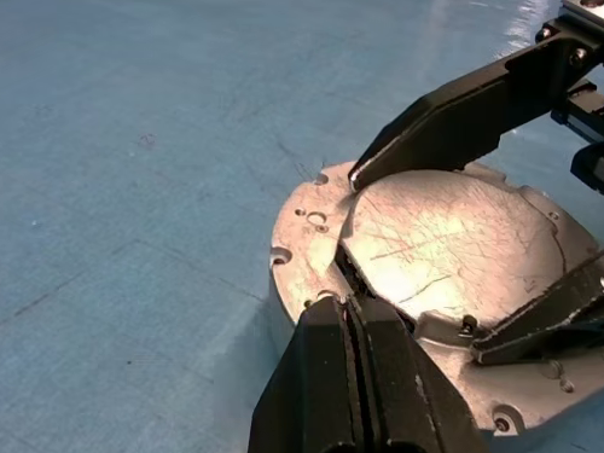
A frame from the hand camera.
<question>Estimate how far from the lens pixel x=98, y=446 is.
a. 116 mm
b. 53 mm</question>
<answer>a. 116 mm</answer>
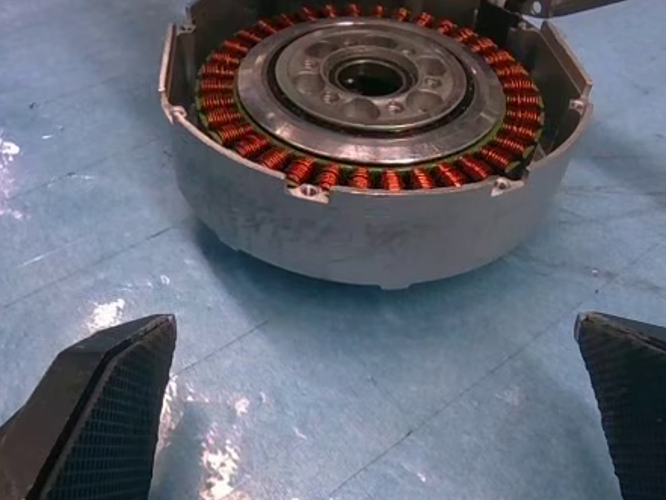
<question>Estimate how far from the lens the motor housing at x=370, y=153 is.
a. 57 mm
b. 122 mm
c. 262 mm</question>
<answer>b. 122 mm</answer>
